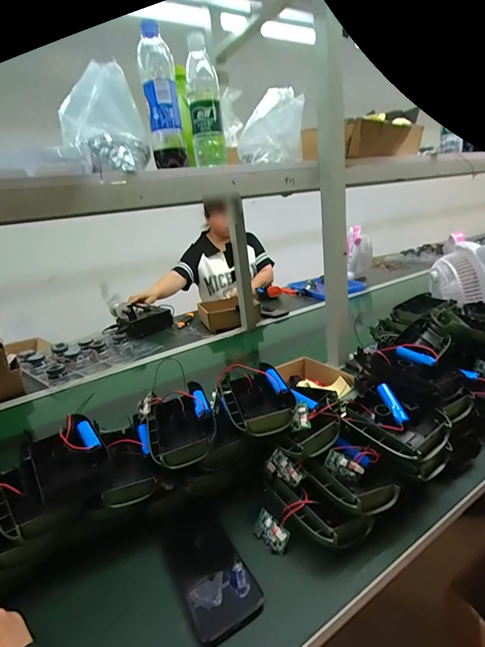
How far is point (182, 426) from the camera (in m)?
0.516
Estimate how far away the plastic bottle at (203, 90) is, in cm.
68.7
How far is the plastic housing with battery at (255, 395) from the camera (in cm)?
54.4
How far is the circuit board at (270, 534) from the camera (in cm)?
46.9
